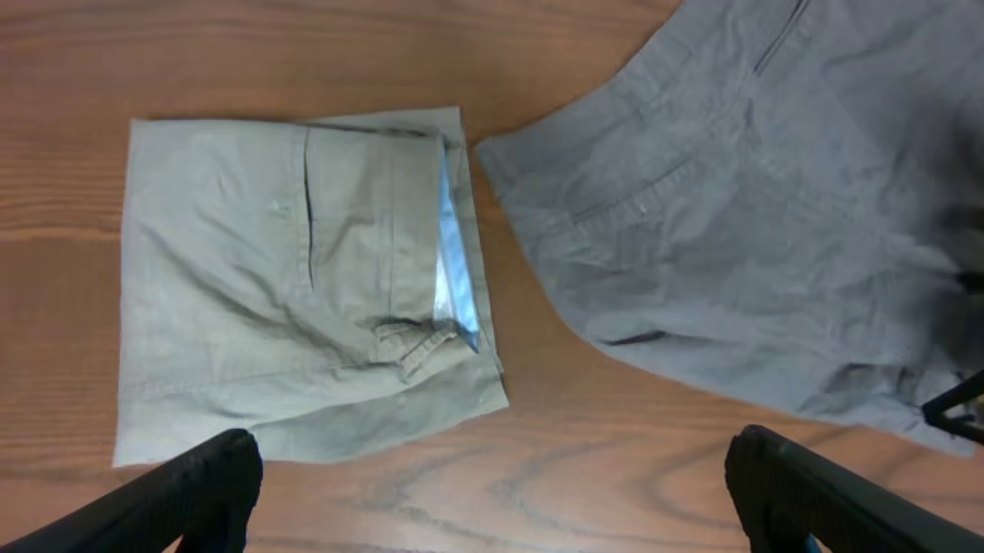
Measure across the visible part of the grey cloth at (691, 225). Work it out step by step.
Actual size ≈ 38.9 cm
Opposite edges: (512, 225), (940, 225)
Size in the image = 940 − 512 = 428 px
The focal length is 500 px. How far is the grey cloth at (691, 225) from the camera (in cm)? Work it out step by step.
Distance = focal length × actual size / size in the image = 500 × 38.9 / 428 = 45.4 cm
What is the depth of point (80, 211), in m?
0.43
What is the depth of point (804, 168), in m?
0.46
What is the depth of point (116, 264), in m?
0.42
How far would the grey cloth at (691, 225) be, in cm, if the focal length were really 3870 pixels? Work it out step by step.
Distance = focal length × actual size / size in the image = 3870 × 38.9 / 428 = 351.7 cm
